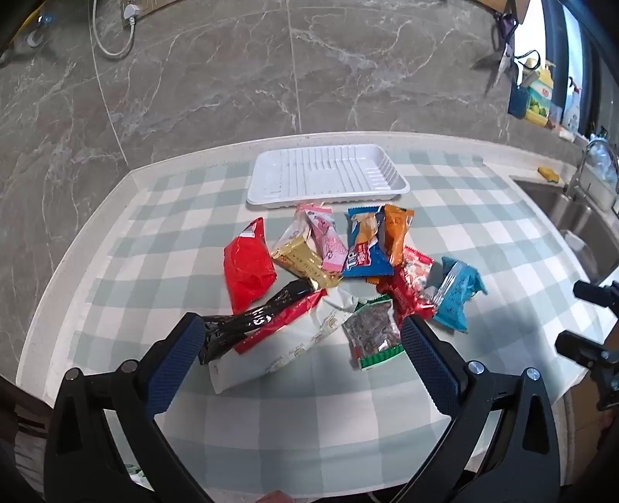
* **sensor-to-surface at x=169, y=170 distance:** 57.8 cm.
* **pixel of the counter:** x=130, y=181
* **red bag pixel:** x=247, y=267
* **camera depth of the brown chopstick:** Not in frame.
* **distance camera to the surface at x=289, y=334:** 25.7 cm.
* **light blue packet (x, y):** x=455, y=293
